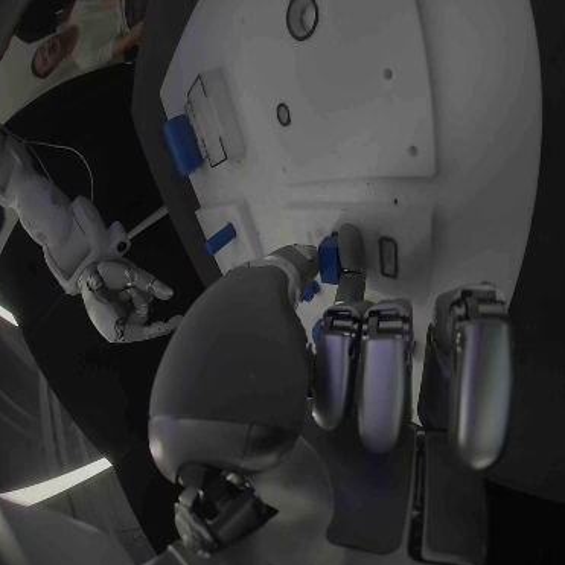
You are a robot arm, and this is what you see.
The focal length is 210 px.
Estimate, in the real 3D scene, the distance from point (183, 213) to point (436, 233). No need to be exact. roughly 20 in
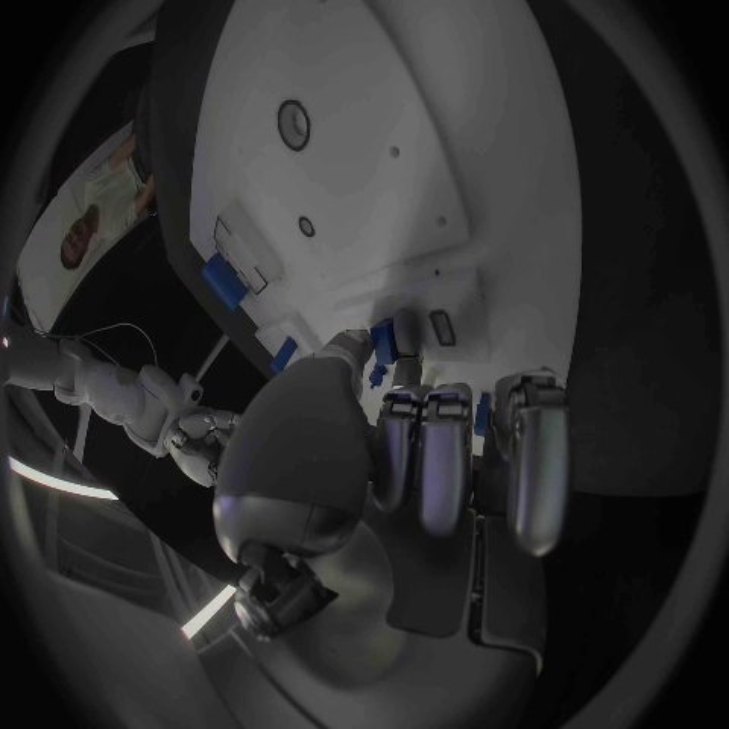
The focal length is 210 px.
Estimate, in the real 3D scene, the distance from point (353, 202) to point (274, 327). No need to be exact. roughly 8 in
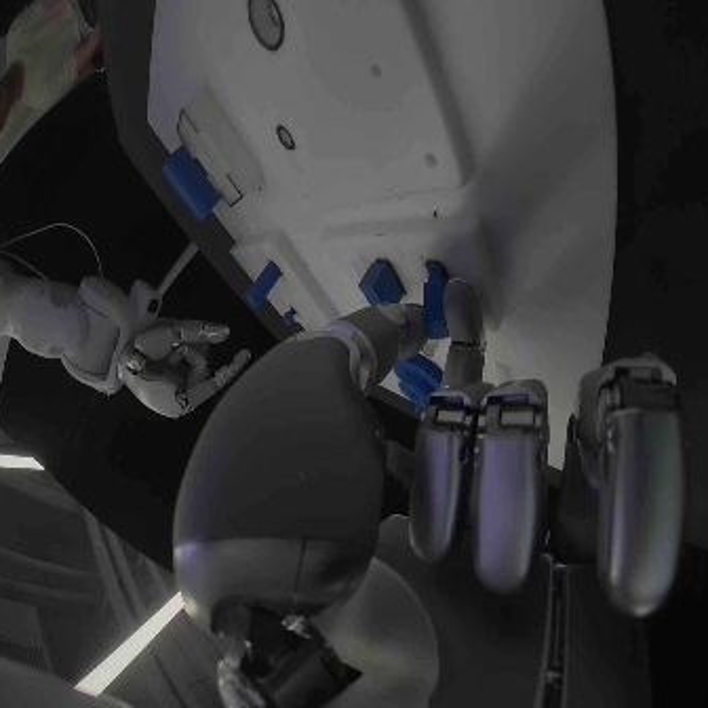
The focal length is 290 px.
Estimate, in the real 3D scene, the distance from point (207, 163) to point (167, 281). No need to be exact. roughly 50 in
